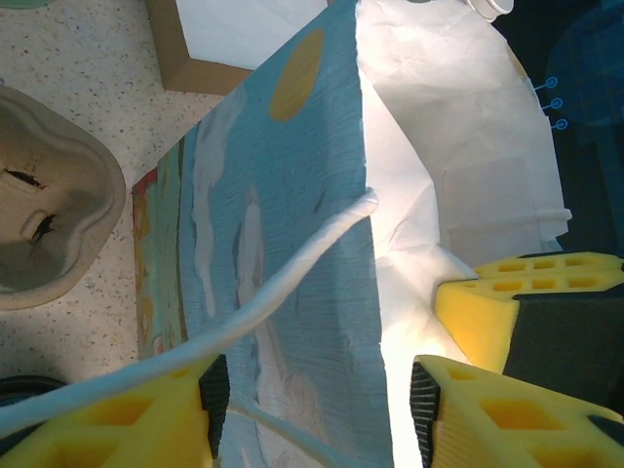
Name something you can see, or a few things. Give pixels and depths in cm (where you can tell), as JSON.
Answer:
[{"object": "white cord handle", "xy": [293, 264]}, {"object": "pulp cup tray", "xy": [44, 224], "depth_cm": 23.0}, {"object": "brown-edged tray", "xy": [196, 58], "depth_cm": 29.9}]

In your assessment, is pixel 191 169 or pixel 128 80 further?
pixel 128 80

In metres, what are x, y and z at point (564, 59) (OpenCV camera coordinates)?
(0.419, -0.288, 0.624)

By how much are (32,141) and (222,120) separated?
123mm

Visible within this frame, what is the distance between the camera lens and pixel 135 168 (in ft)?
1.021

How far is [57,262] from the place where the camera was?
0.205 metres

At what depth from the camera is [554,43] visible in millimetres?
630

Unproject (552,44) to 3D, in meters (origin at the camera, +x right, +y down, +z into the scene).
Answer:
(0.404, -0.318, 0.631)

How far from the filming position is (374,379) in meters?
0.084

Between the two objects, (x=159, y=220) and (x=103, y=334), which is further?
(x=103, y=334)

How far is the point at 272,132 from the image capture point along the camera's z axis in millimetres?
125

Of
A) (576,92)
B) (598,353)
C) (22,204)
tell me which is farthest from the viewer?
(576,92)

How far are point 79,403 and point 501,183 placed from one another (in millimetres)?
194

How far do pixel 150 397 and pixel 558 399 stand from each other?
7.4 cm

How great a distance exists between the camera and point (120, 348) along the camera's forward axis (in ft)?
0.936

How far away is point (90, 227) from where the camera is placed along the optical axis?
21.2cm

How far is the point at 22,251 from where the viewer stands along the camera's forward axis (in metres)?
0.221

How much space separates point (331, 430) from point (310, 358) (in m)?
0.018
